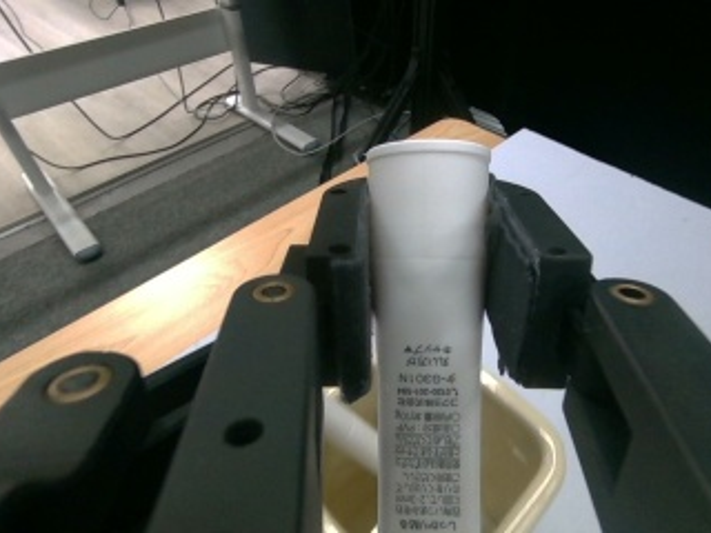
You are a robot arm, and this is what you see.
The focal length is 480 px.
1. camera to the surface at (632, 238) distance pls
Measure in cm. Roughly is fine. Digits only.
38
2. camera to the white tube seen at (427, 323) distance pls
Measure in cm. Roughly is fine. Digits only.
10
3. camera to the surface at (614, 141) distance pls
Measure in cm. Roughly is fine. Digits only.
94
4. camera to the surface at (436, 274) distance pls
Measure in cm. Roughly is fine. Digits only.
10
